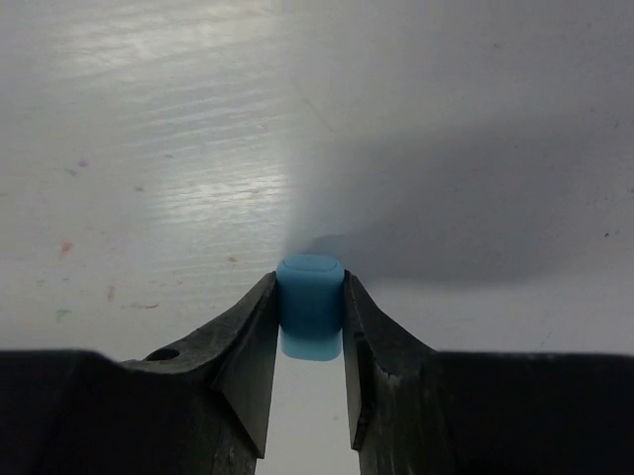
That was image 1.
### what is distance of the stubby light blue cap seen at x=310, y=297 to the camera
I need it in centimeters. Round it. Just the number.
13

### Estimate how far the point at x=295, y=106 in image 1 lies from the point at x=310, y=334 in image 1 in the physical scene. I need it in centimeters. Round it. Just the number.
8

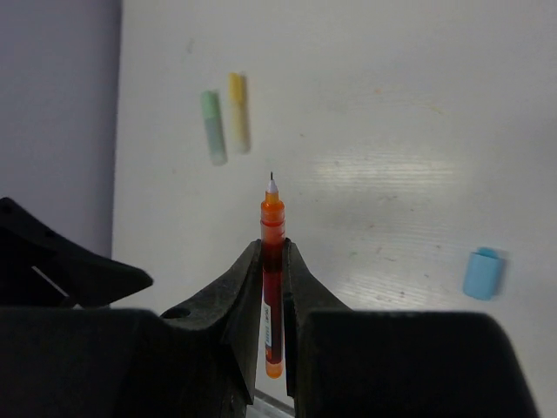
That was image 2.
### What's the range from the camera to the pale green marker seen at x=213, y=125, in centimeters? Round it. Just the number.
53

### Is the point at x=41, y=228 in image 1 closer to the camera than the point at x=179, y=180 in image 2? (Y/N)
Y

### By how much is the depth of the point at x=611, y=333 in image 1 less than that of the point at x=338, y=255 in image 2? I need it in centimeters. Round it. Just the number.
25

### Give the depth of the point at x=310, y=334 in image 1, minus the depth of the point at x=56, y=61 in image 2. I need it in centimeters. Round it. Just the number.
-55

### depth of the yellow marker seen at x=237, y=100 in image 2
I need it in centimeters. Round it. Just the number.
50

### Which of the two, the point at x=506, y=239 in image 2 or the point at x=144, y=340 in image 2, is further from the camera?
point at x=506, y=239 in image 2

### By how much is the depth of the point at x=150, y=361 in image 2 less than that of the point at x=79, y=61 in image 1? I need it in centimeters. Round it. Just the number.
10

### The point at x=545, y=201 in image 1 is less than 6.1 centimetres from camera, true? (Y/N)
N

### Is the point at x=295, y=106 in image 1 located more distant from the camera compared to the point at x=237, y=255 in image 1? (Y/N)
N

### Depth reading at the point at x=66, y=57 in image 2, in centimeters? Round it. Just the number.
70

